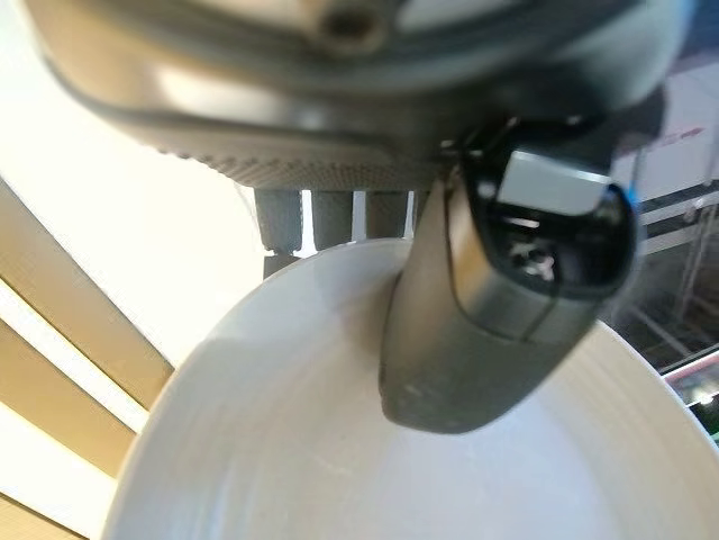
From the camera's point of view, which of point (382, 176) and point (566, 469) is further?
point (566, 469)

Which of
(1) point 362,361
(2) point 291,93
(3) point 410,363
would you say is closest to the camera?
(2) point 291,93

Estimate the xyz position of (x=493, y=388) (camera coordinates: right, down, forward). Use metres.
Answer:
(0.026, 0.022, 0.074)

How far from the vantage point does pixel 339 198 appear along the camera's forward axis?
9.5 centimetres

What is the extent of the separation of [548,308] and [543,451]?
0.093 meters

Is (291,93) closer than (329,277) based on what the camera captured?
Yes

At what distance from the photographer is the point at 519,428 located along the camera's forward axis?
122 mm

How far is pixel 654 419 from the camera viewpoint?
0.400ft

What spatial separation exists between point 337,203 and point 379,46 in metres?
0.058

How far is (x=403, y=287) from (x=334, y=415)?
0.061 meters

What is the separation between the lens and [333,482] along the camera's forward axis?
0.349 ft

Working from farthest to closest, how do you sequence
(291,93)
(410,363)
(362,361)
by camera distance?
(362,361) > (410,363) > (291,93)

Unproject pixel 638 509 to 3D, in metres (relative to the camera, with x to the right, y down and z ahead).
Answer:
(0.090, 0.076, 0.117)

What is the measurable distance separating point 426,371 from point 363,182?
4.2 cm

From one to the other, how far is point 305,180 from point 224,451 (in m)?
0.066

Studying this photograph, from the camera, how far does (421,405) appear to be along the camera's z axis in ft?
0.281

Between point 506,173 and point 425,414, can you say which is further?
point 425,414

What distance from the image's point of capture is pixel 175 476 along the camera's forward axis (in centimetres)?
6.5

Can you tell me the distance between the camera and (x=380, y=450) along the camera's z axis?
0.116 meters

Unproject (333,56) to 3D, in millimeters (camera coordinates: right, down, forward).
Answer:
(-5, -28, 41)

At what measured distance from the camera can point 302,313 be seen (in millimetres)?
92

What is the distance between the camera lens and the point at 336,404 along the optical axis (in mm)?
107

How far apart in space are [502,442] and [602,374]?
45 mm
